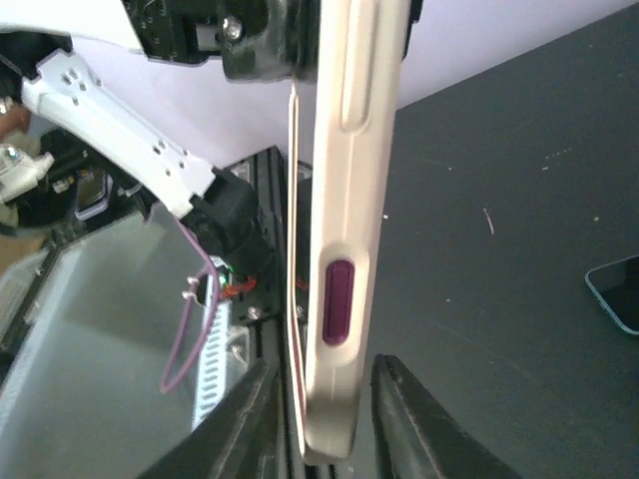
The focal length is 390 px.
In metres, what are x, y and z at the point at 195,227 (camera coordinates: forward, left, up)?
(0.454, 0.140, 0.016)

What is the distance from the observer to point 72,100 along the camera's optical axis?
15.09 inches

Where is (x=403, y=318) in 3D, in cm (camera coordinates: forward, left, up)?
(41.8, -9.4, -8.4)

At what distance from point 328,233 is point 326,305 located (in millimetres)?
14

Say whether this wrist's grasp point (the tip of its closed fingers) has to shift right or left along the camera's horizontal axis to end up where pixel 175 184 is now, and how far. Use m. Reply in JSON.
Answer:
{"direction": "left", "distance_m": 0.158}

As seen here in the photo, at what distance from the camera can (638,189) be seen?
1.321 feet

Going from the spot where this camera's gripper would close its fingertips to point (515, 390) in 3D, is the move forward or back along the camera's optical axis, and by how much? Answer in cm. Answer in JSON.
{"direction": "forward", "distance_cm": 23.3}

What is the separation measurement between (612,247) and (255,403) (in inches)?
16.77

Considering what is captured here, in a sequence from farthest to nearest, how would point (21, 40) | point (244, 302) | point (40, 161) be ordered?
point (40, 161) > point (244, 302) > point (21, 40)

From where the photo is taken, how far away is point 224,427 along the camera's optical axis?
2.44 inches

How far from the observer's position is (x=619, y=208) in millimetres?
398

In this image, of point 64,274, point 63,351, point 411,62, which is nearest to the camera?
point 63,351

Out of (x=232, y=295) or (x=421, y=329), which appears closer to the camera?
(x=421, y=329)

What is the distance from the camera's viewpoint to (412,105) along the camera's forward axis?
68.3 centimetres

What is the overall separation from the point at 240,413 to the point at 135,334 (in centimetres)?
58.0

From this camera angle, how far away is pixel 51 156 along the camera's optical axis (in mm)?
1239

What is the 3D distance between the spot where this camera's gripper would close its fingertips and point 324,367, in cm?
2.3

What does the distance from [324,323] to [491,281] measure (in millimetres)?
379

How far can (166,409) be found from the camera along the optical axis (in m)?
0.47

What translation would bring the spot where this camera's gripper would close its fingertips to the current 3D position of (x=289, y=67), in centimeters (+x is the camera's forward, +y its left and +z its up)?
(1.9, 1.1, 8.4)

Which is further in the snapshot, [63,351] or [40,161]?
[40,161]

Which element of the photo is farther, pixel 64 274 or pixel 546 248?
pixel 64 274

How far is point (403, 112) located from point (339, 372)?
2.204 feet

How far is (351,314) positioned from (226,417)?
0.091 ft

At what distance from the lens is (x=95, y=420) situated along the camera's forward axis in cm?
49.8

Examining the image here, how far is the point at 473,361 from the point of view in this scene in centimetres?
35.8

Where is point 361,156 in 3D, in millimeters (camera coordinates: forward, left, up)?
(60, -7, 13)
